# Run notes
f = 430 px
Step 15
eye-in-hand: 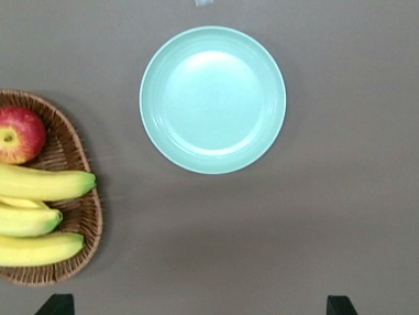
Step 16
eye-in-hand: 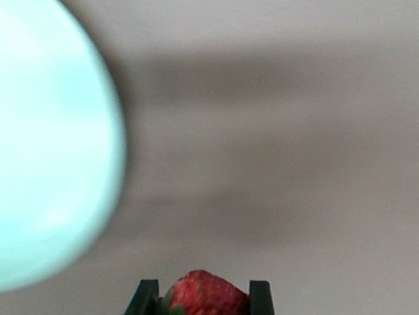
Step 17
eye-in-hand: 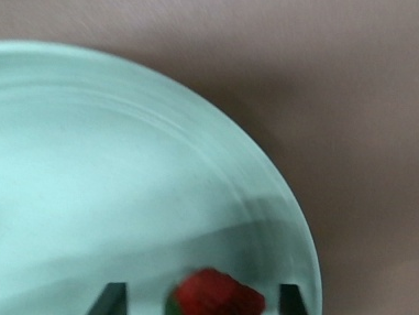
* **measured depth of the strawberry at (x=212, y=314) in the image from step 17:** 156 mm.
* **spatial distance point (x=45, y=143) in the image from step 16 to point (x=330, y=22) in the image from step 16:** 171 mm.
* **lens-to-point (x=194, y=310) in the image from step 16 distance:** 138 mm.
